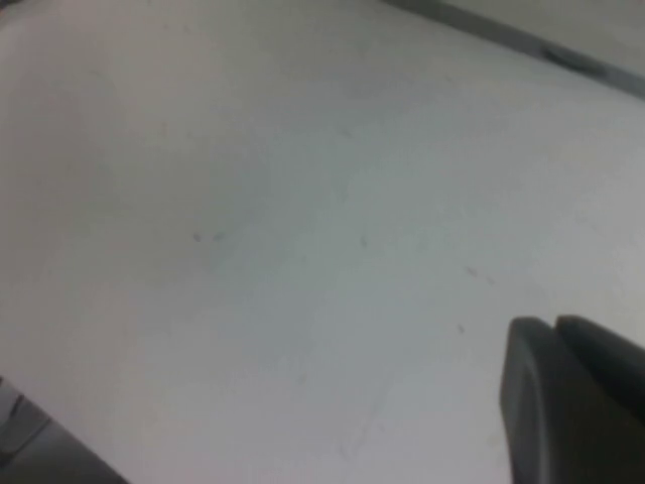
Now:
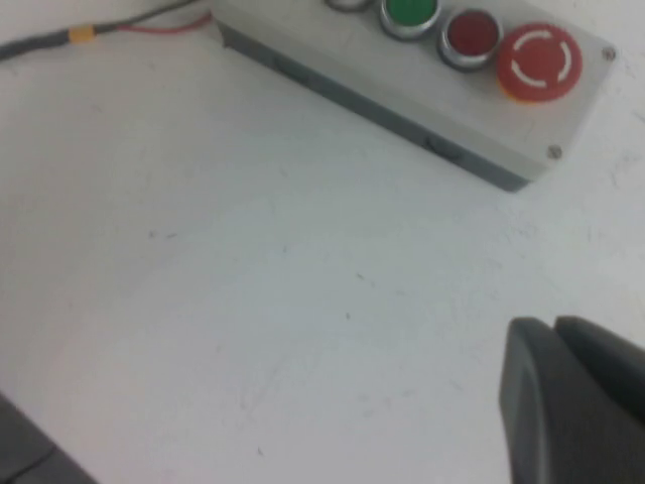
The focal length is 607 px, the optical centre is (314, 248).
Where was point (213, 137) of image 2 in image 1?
[243, 97]
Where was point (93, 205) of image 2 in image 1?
[118, 206]
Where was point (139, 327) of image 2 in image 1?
[197, 347]
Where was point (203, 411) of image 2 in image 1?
[285, 441]
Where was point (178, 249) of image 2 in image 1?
[225, 250]
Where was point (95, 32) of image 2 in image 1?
out of view
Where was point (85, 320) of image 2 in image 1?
[136, 344]
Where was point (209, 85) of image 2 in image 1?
[227, 23]
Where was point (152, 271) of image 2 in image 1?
[200, 280]
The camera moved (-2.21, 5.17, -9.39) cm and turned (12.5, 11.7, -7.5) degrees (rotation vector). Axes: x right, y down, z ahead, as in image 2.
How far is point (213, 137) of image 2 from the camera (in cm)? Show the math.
Same point in image 1: (243, 97)
Lens distortion: small
Without the rotation = (243, 97) rotated by (-12.5, -11.7, 7.5) degrees = (129, 213)
Parallax in x = 129 - 213 = -84 px
Pixels from centre = 129 - 314 = -185 px
Depth = (focal length * move right - pixels from centre * move ahead) / parallax = (607 * (-2.21) - (-185) * (-9.39)) / (-84) = (-1341.47 - 1737.15) / (-84) = -3078.62 / (-84) = 36.7 cm
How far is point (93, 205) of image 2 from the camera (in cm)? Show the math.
Same point in image 1: (118, 206)
Lens distortion: small
Without the rotation = (118, 206) rotated by (-12.5, -11.7, 7.5) degrees = (-33, 305)
Parallax in x = -33 - 93 = -126 px
Pixels from centre = -33 - 314 = -347 px
Depth = (focal length * move right - pixels from centre * move ahead) / parallax = (607 * (-2.21) - (-347) * (-9.39)) / (-126) = (-1341.47 - 3258.33) / (-126) = -4599.8 / (-126) = 36.5 cm
